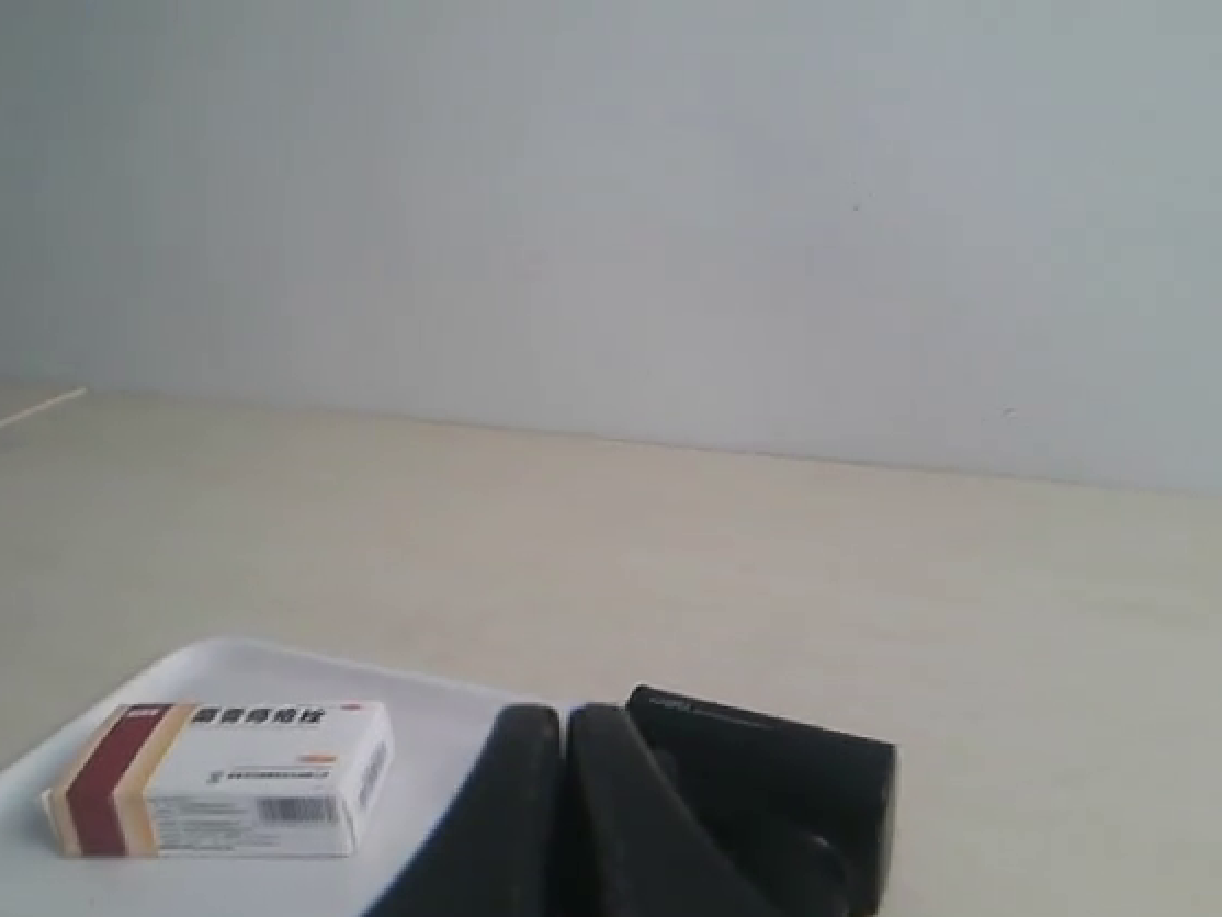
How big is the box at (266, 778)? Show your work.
True size ~ 12.8 cm
Opposite edges: (62, 778), (385, 778)
Apparent size = 385 - 62 = 323 px
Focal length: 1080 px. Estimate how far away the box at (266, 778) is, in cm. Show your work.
Distance from the camera = focal length * true size / apparent size = 1080 * 12.8 / 323 = 42.8 cm
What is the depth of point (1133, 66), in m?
0.54
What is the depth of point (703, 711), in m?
0.38
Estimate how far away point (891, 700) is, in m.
0.48
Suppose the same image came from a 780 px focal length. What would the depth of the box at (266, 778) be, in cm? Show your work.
Distance from the camera = focal length * true size / apparent size = 780 * 12.8 / 323 = 30.9 cm
